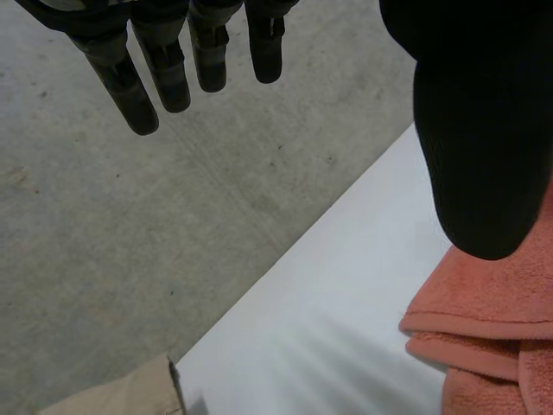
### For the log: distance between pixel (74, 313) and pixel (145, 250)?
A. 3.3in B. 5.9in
B.

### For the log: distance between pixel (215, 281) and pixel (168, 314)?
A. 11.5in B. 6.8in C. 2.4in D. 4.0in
D.

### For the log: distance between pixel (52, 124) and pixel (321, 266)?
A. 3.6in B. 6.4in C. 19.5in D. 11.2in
C.

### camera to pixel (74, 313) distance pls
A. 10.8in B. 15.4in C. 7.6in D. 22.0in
D.

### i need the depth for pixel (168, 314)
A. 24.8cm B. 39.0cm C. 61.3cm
C.

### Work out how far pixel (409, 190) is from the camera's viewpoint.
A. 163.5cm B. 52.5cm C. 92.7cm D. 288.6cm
B.

